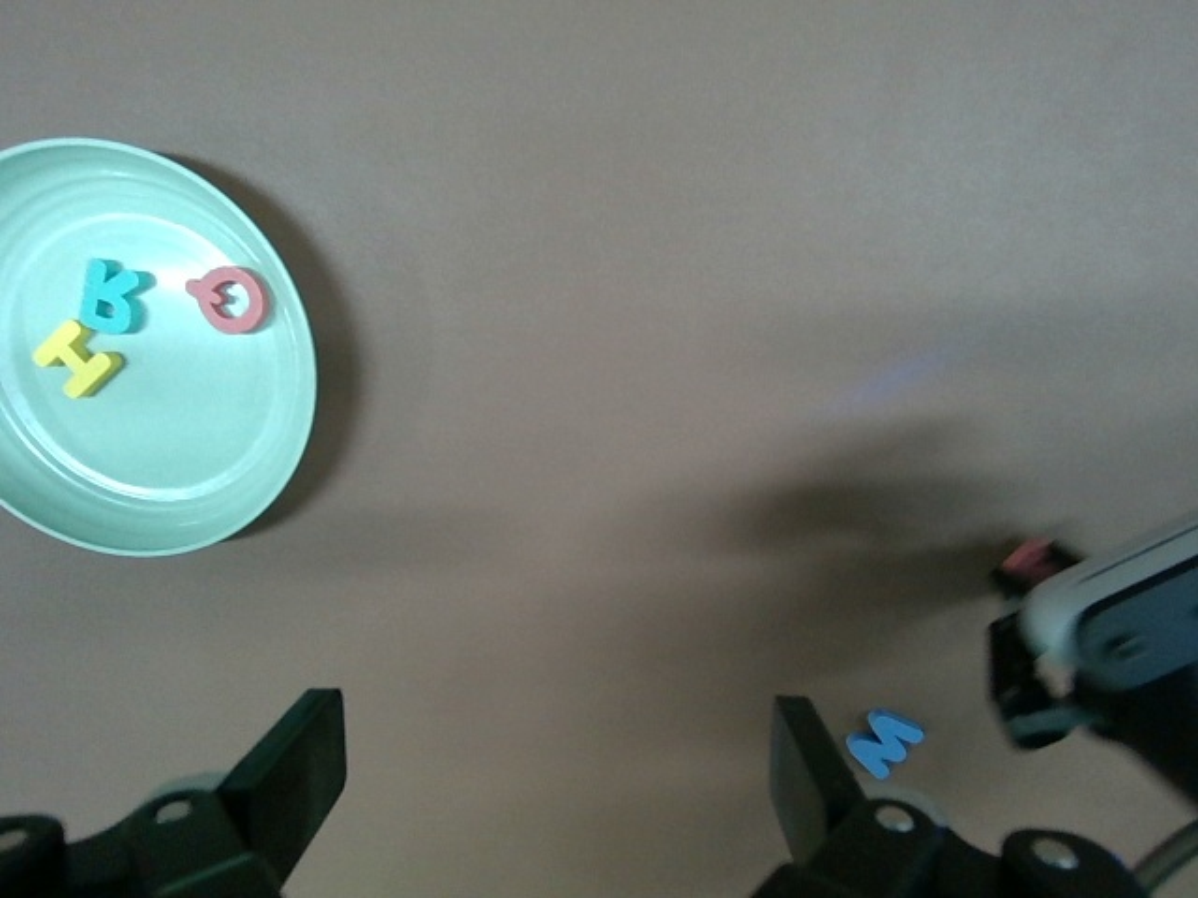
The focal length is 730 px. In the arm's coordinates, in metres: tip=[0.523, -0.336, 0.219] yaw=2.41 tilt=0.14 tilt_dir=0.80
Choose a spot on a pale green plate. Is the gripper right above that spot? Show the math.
Pale green plate: at (156, 466)
Spot straight below the gripper: (587, 481)
Gap right in the image ≈ -0.225 m
Gap up in the image ≈ 0.011 m
Image right, in the arm's axes = (cos(yaw), sin(yaw)) = (cos(2.41), sin(2.41)) = (-0.744, 0.668)
Image up, in the arm's axes = (-sin(yaw), cos(yaw)) = (-0.668, -0.744)
Move = gap right · image right + gap up · image up = -0.225 · (-0.744, 0.668) + 0.011 · (-0.668, -0.744) = (0.160, -0.158) m
Goal = tip + move = (0.523, -0.336) + (0.160, -0.158) = (0.683, -0.494) m
Distance to move = √(0.160² + (-0.158)²) = 0.225 m
Lined up (within 0.02 m)? 0.225 ≥ 0.02, so no
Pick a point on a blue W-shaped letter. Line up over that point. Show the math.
Blue W-shaped letter: at (880, 753)
Spot straight below the gripper: (587, 481)
Gap right in the image ≈ 0.165 m
Gap up in the image ≈ -0.163 m
Image right, in the arm's axes = (cos(yaw), sin(yaw)) = (cos(2.41), sin(2.41)) = (-0.744, 0.668)
Image up, in the arm's axes = (-sin(yaw), cos(yaw)) = (-0.668, -0.744)
Move = gap right · image right + gap up · image up = 0.165 · (-0.744, 0.668) + (-0.163) · (-0.668, -0.744) = (-0.014, 0.231) m
Goal = tip + move = (0.523, -0.336) + (-0.014, 0.231) = (0.509, -0.105) m
Distance to move = √((-0.014)² + 0.231²) = 0.231 m
Lined up already (within 0.02 m)? 0.231 ≥ 0.02, so no
